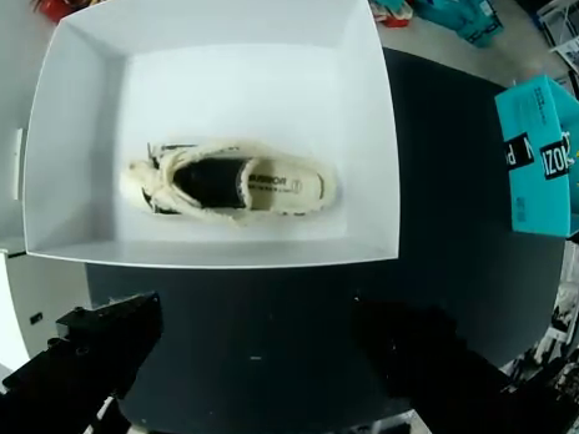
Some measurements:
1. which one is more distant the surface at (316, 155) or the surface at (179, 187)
The surface at (316, 155)
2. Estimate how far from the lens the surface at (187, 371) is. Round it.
0.34 meters
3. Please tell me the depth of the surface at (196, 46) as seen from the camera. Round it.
0.32 meters
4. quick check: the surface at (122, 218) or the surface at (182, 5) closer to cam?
The surface at (182, 5)
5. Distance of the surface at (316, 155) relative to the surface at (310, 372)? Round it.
0.33 meters
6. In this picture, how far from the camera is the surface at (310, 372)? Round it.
0.36 meters
